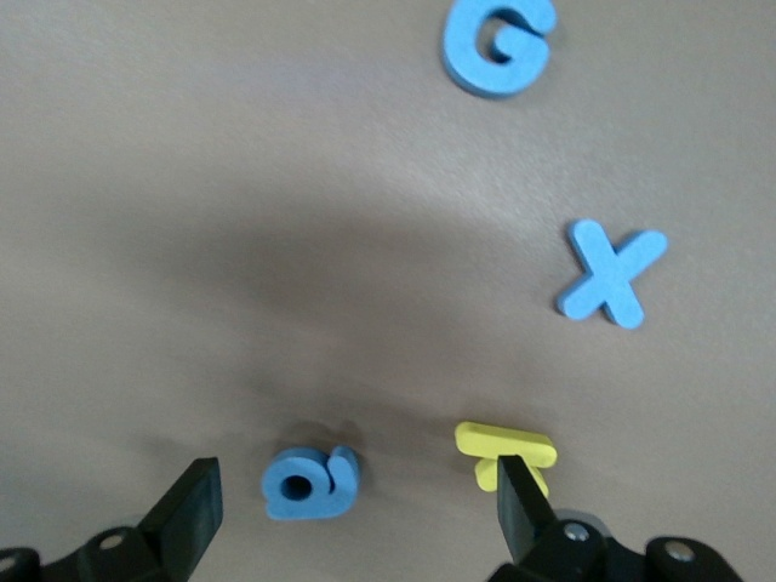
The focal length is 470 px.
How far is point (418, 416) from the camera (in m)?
0.16
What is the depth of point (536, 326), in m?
0.16
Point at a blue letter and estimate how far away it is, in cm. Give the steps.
Position in the image: (518, 51)
Edges: (443, 49), (548, 49)
Apparent size = 548 - 443 = 105 px
True size ≈ 3.1 cm
Depth = focal length · true size / apparent size = 470 · 3.1 / 105 = 13.9 cm
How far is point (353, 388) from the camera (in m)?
0.16
